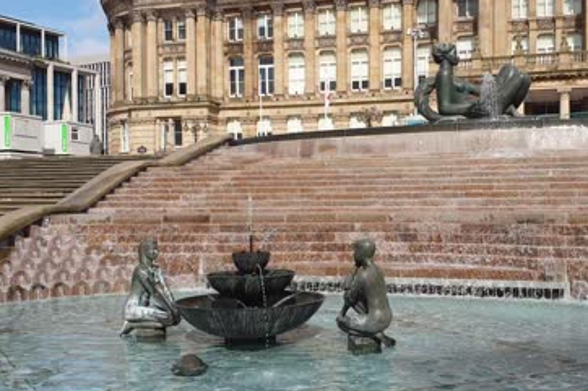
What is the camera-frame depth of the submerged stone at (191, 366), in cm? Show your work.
Edges: (171, 367), (208, 367)
Real size across the line of sight ~ 35.2 cm
Size in pixels = 208 - 171 = 37 px
Focal length ~ 790 px
Distance = focal length * real size / size in pixels = 790 * 35.2 / 37 = 751.6 cm
